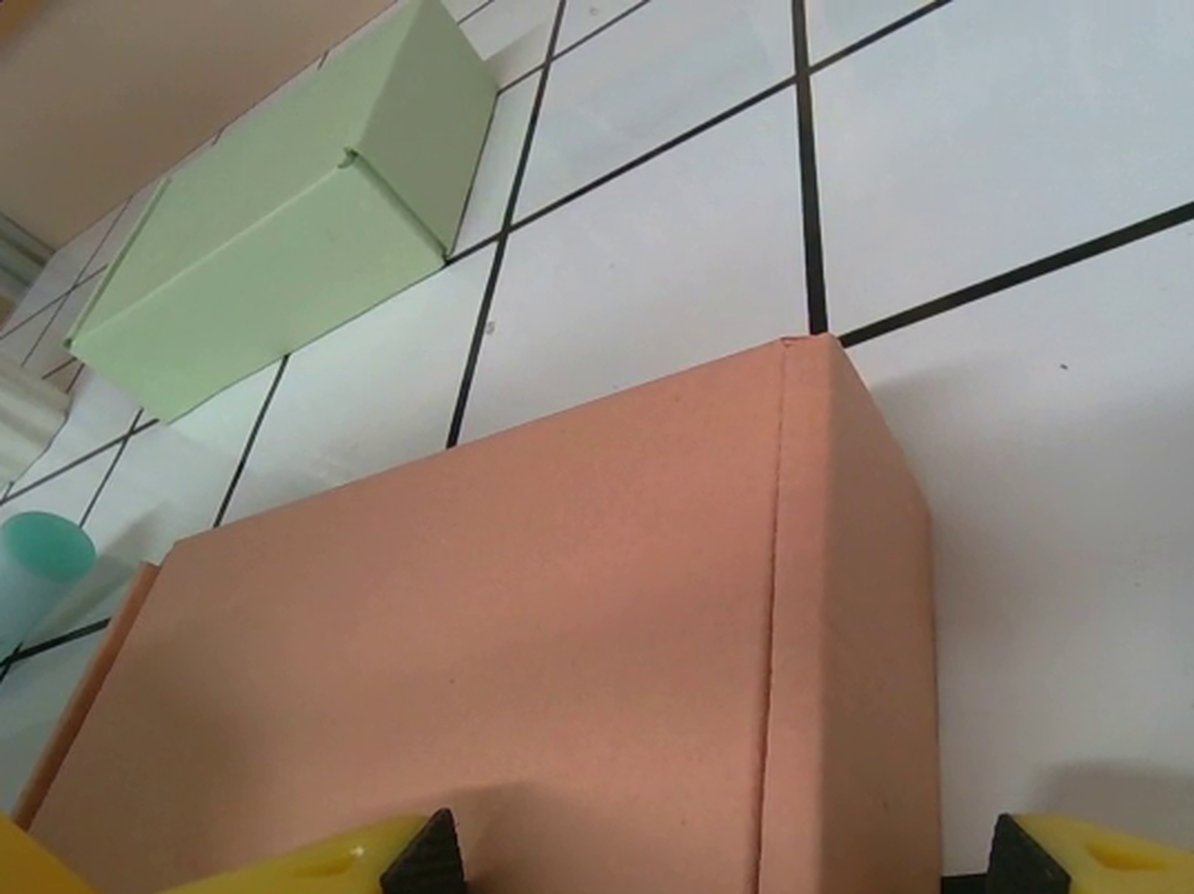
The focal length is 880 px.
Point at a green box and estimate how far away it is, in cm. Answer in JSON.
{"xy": [300, 209], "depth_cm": 26.1}
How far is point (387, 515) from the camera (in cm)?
14.0
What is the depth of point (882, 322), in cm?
16.4
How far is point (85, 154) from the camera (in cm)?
62.2
